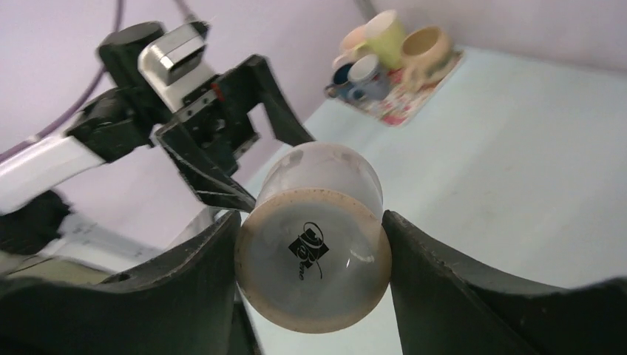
In the image, is the blue cup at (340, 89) up or down from the mug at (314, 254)?
up
If the gripper picked up the mug, would it bring it closer to the camera or farther from the camera to place it at the blue cup?
farther
Is the mug wider than what fits between fingers that open to 10 cm? True or false?
false
